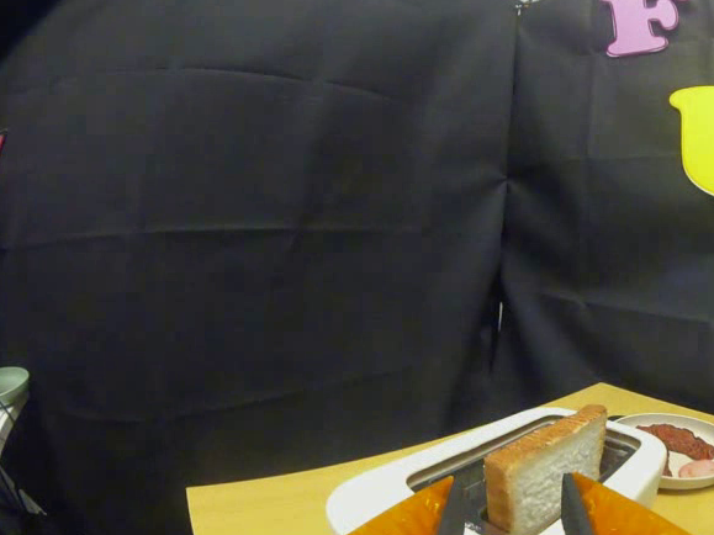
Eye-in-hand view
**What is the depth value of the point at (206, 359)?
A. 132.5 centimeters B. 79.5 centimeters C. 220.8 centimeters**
B

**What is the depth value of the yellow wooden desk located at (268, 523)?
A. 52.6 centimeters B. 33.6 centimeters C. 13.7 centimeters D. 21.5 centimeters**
B

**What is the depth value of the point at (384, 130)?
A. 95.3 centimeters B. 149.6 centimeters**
A

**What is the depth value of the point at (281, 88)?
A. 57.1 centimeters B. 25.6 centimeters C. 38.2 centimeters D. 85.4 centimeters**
D

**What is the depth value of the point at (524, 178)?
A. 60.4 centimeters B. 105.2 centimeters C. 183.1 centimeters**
B

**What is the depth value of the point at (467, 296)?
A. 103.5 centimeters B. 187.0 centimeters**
A

